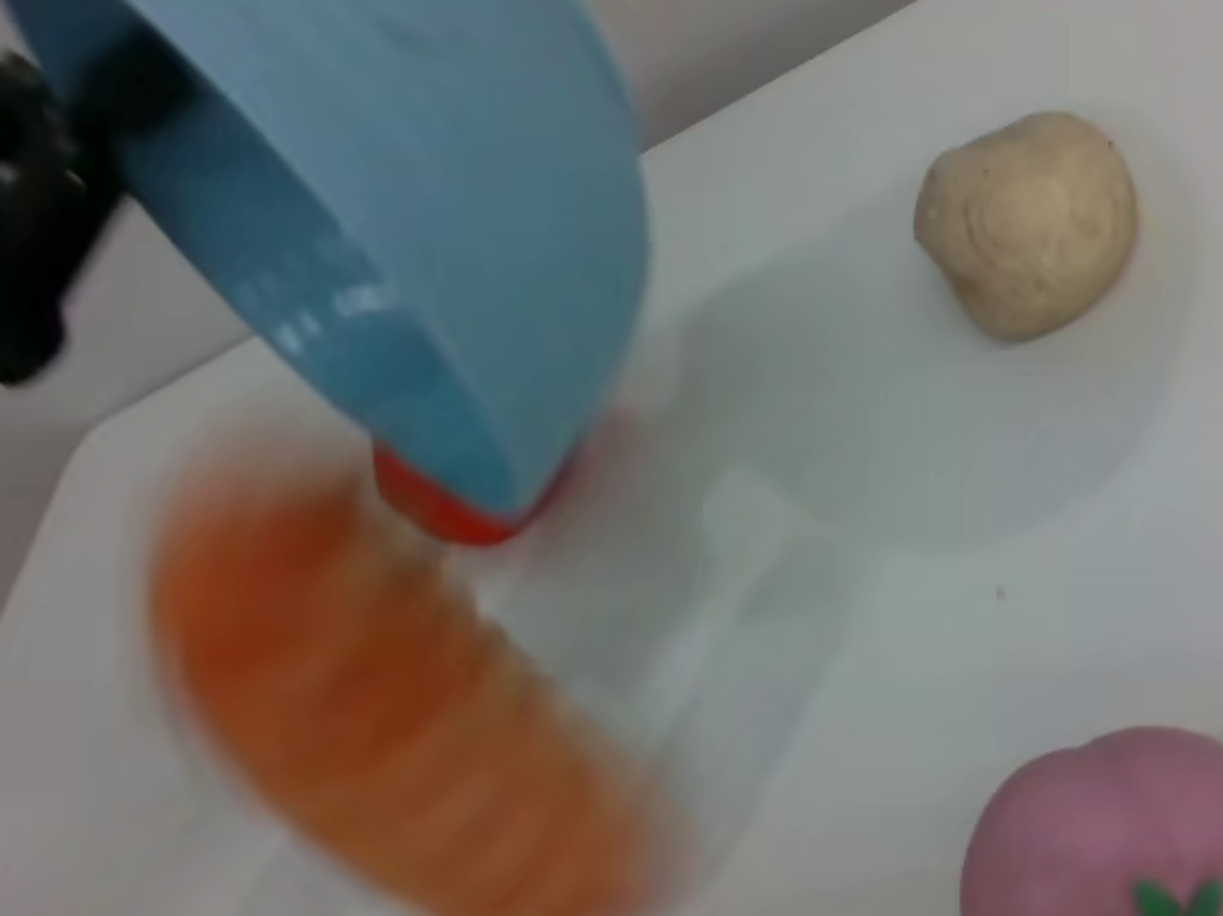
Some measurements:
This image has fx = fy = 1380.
> gripper aperture needed for the small beige ball, in inches? Just the number.
2.1
> What depth would a depth sensor at the camera report for the small beige ball, in inches? Just the number.
13.9
